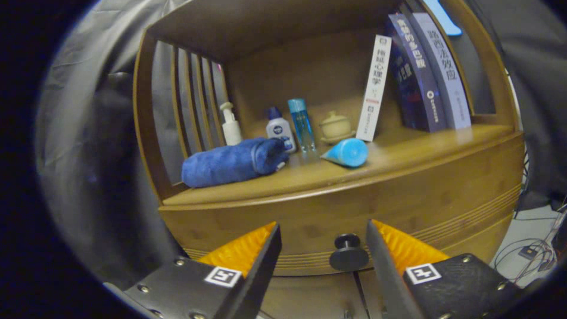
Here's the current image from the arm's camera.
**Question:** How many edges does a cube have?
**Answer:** A cube has 12 edges.

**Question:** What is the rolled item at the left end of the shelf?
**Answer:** Towel

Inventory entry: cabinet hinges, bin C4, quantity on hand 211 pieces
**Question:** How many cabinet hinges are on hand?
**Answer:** There are 211 cabinet hinges on hand.

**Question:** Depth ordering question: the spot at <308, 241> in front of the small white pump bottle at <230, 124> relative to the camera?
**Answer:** Yes

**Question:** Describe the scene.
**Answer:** A gripper with two orange-lined fingers faces a wooden cabinet with an open shelf and a drawer below it. The shelf holds personal care items, a small lidded pot and several books, and dark sheeting hangs around the cabinet.

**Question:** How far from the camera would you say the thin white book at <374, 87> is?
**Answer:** Around 31.8 cm

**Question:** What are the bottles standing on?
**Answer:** They are standing on a wooden shelf.

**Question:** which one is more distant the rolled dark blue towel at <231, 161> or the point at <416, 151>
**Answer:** The rolled dark blue towel

